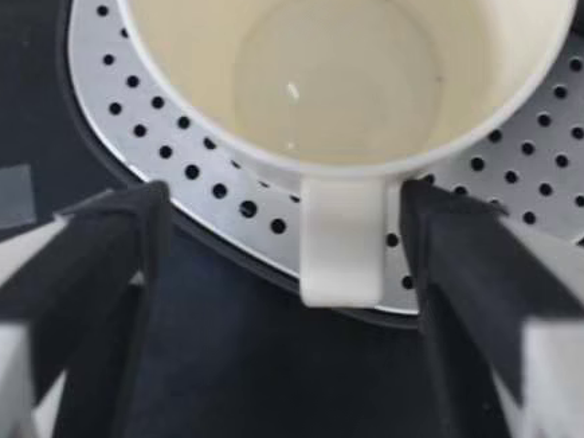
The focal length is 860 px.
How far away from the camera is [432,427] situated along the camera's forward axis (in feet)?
0.82

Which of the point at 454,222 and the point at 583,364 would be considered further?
the point at 454,222

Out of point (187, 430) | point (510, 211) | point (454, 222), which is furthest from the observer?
point (187, 430)

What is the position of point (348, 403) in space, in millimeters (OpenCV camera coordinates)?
(16, 54, 252)

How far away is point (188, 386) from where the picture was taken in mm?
253

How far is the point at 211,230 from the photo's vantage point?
0.746ft

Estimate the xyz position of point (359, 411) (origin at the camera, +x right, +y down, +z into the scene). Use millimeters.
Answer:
(20, 56, 251)

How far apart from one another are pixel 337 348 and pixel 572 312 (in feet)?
0.61

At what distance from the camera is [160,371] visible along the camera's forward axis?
254 millimetres

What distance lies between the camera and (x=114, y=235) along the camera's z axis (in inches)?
3.76

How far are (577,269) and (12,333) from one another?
51 mm

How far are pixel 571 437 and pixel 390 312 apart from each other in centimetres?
16.9

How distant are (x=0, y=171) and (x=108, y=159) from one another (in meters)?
0.05

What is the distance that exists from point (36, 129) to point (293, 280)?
0.327 feet

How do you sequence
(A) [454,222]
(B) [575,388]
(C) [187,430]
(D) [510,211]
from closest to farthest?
(B) [575,388], (A) [454,222], (D) [510,211], (C) [187,430]

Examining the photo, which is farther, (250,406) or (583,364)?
(250,406)

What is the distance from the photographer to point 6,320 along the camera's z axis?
0.227 feet

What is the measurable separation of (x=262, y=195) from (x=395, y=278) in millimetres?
41

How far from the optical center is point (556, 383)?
2.43 inches

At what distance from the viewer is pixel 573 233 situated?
0.22 m

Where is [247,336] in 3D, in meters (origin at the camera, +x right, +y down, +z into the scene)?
(-0.013, 0.035, 0.255)

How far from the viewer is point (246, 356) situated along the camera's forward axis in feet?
0.83

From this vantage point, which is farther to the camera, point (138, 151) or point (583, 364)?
point (138, 151)
